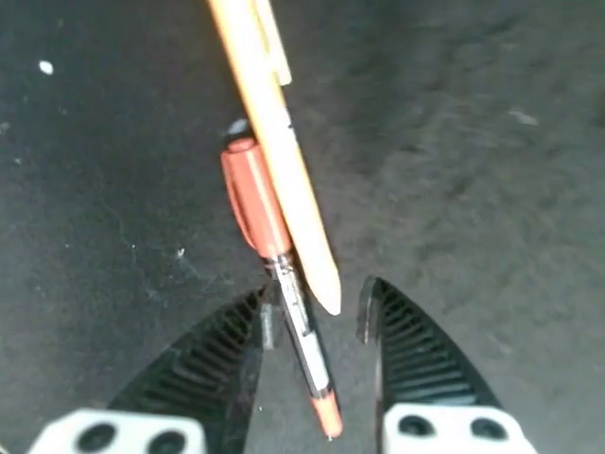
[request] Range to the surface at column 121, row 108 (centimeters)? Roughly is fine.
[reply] The depth is 15 centimeters.
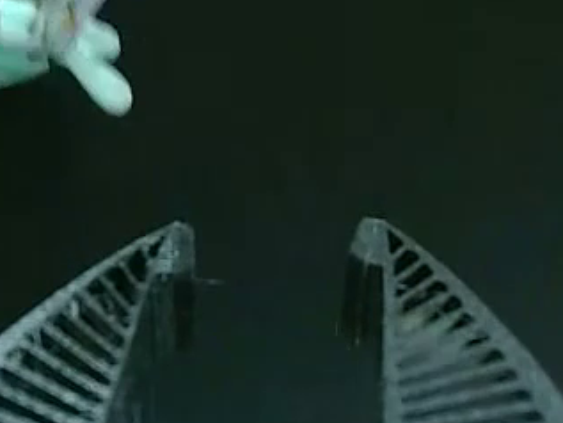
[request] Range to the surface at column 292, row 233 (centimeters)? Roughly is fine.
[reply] The depth is 34 centimeters.
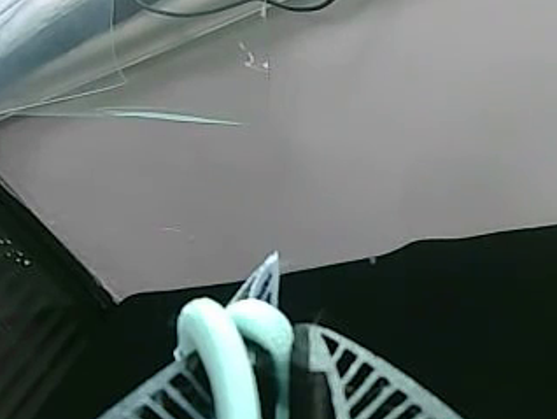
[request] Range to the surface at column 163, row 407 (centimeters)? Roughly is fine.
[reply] The depth is 12 centimeters.
